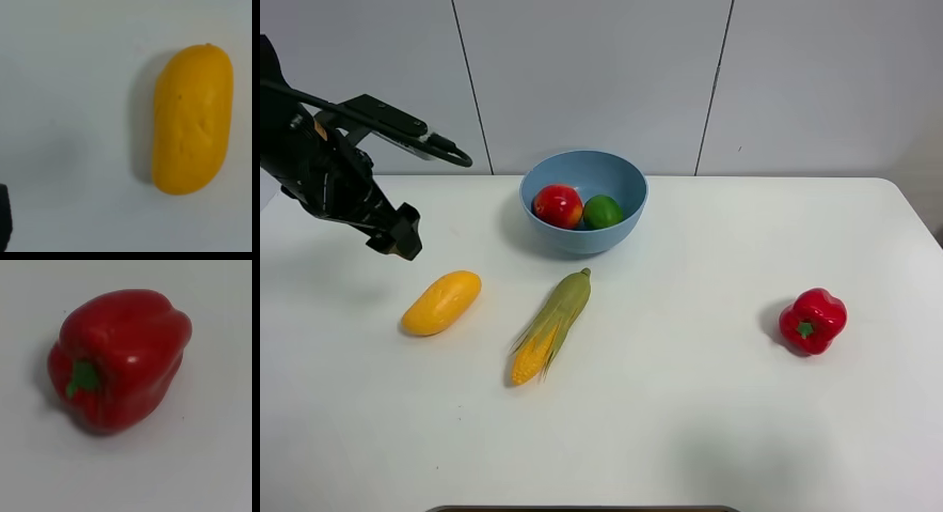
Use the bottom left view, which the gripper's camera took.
required jaw opening for the red bell pepper at x=122, y=361:
8.9 centimeters
range to the red bell pepper at x=122, y=361:
36.7 centimeters
